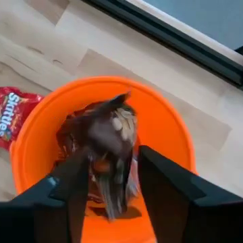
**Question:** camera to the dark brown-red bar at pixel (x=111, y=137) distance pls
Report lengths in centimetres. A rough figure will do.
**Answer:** 11 cm

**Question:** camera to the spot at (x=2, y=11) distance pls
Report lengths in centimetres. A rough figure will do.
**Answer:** 28 cm

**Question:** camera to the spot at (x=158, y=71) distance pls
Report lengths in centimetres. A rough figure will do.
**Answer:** 30 cm

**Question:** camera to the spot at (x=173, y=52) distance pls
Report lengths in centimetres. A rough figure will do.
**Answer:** 31 cm

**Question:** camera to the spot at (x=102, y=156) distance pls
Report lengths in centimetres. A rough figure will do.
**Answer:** 12 cm

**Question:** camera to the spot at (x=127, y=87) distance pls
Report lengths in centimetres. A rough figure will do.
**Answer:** 19 cm

